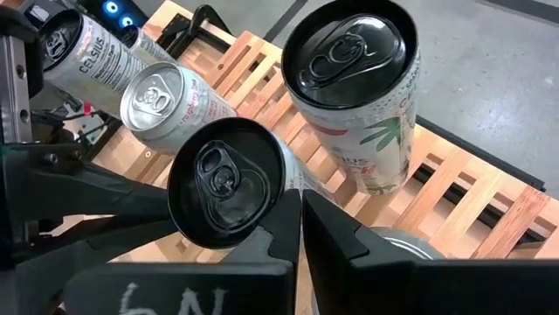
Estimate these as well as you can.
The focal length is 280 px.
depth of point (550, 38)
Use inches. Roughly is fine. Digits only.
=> 45
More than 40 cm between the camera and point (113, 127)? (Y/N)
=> Y
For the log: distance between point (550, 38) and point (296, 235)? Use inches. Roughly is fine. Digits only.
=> 64
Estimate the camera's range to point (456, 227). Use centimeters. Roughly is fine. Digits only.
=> 21
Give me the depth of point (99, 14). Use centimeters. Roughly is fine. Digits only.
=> 168
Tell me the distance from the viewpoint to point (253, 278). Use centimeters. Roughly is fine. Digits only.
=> 4
